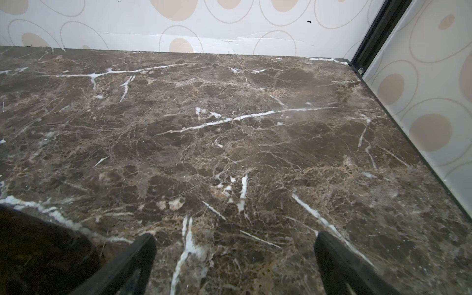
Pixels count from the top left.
The up/down offset of the green bottle at (38, 256) from the tool axis, in the gripper frame, is 5.2 cm down.
The camera is separated from the green bottle at (38, 256) by 14.0 cm.
From the hand's current position, the green bottle at (38, 256) is to the left.
